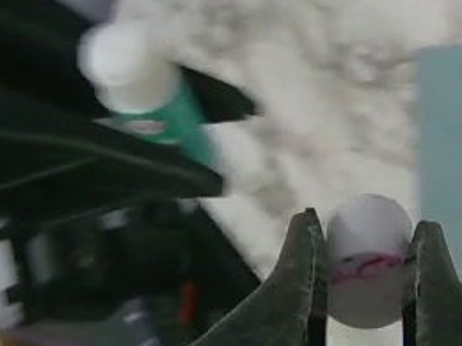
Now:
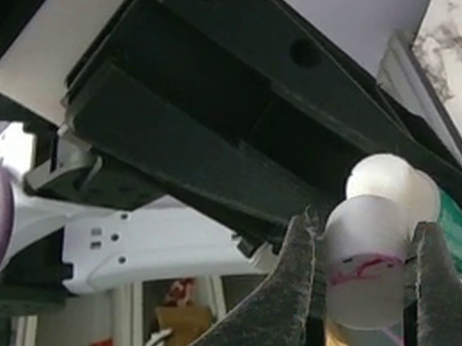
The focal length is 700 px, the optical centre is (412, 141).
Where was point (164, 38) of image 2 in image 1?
moved
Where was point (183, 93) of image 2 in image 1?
moved
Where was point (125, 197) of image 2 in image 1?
out of view
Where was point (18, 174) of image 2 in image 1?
out of view
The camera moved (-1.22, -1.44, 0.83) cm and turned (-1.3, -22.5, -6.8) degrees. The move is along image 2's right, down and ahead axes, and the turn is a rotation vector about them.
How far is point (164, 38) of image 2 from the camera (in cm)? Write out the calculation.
Same point in image 1: it moved, so can't triangulate
Depth by eye ≈ 19.6 cm
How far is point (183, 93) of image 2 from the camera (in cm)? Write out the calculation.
Same point in image 1: it moved, so can't triangulate
Depth by eye ≈ 19.7 cm
